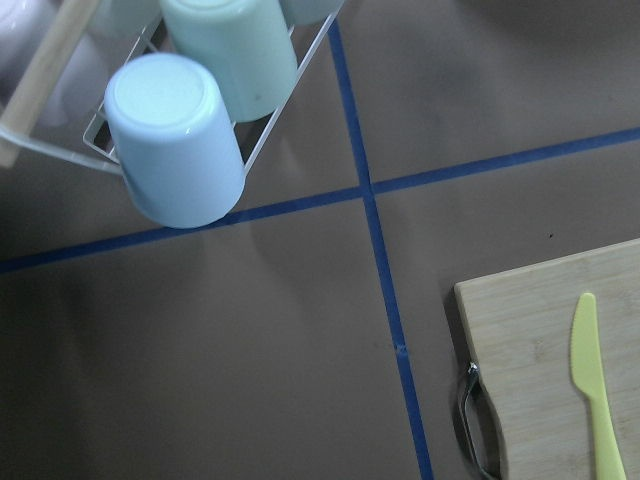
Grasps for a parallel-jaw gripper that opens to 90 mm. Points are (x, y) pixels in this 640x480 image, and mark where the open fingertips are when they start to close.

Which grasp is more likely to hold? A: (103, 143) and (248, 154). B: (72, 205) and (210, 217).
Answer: A

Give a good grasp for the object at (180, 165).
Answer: [[105, 138], [243, 154]]

